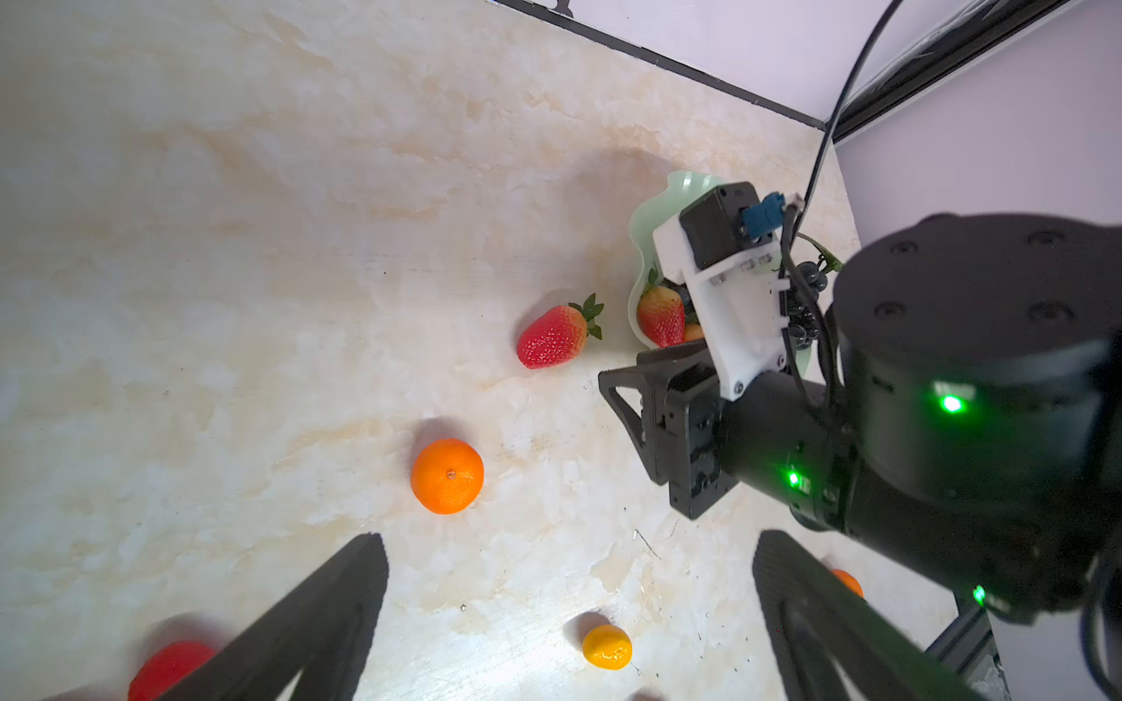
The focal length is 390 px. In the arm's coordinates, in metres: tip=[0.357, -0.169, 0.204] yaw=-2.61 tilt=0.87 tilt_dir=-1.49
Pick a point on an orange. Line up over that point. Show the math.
Orange: pixel (446, 480)
Going straight down, the gripper lands at: (435, 501)
Offset right in the picture ≈ 0.004 m
Offset up in the picture ≈ 0.011 m
Picture right, in the arm's axes = (cos(yaw), sin(yaw)) = (cos(-2.61), sin(-2.61)) = (-0.862, -0.507)
Picture up, in the arm's axes = (-sin(yaw), cos(yaw)) = (0.507, -0.862)
Move = offset right · picture right + offset up · picture up = 0.004 · (-0.862, -0.507) + 0.011 · (0.507, -0.862) = (0.002, -0.012) m
New position = tip + move = (0.357, -0.169) + (0.002, -0.012) = (0.359, -0.181) m
Distance to move = √(0.002² + (-0.012)²) = 0.012 m
Already lined up (within 0.02 m)? 0.012 < 0.02, so yes
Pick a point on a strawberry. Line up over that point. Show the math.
Strawberry: pixel (555, 339)
Going straight down, the gripper lands at: (435, 501)
Offset right in the picture ≈ 0.078 m
Offset up in the picture ≈ 0.104 m
Picture right, in the arm's axes = (cos(yaw), sin(yaw)) = (cos(-2.61), sin(-2.61)) = (-0.862, -0.507)
Picture up, in the arm's axes = (-sin(yaw), cos(yaw)) = (0.507, -0.862)
Move = offset right · picture right + offset up · picture up = 0.078 · (-0.862, -0.507) + 0.104 · (0.507, -0.862) = (-0.015, -0.129) m
New position = tip + move = (0.357, -0.169) + (-0.015, -0.129) = (0.342, -0.298) m
Distance to move = √((-0.015)² + (-0.129)²) = 0.130 m
Already lined up (within 0.02 m)? 0.130 ≥ 0.02, so no
